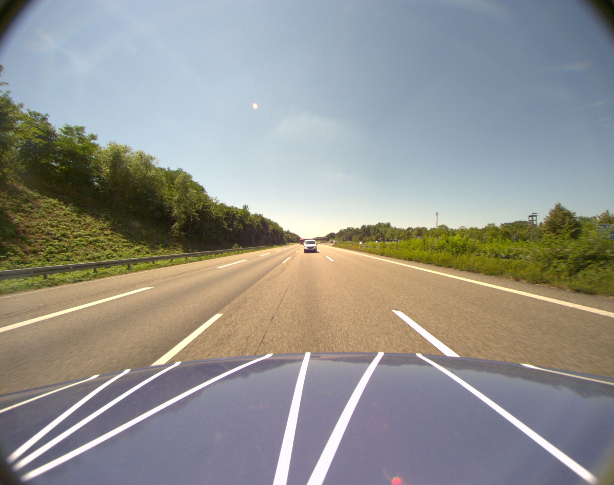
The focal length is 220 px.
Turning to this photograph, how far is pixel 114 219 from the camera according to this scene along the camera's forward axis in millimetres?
21364

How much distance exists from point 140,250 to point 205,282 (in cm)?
1324

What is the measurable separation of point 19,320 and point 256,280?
248 inches

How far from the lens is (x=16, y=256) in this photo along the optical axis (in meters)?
10.8

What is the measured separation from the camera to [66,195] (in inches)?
777

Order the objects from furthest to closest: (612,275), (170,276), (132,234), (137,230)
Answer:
(137,230) → (132,234) → (170,276) → (612,275)

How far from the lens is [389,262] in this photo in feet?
49.5

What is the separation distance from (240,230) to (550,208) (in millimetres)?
61809

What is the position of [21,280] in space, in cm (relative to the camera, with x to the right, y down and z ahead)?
(-1031, 136, 782)

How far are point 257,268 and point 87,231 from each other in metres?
14.1

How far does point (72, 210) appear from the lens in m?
18.2

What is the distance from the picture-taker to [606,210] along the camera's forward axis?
34567mm

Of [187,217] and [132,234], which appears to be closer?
[132,234]

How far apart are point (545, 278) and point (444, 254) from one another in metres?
5.53

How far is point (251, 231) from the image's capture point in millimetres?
57621

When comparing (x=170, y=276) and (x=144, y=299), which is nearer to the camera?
(x=144, y=299)

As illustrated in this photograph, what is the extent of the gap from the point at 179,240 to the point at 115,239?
8.43 meters

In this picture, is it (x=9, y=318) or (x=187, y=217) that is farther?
(x=187, y=217)

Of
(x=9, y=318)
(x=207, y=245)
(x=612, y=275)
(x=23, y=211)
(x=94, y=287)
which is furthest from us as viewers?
(x=207, y=245)

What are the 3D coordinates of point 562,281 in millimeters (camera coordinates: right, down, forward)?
(7898, 1202, 6629)

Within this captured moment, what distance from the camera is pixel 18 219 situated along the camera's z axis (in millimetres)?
13228

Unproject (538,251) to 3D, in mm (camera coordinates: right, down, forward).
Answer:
(8286, 334, 7679)

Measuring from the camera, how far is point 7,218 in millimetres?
12868
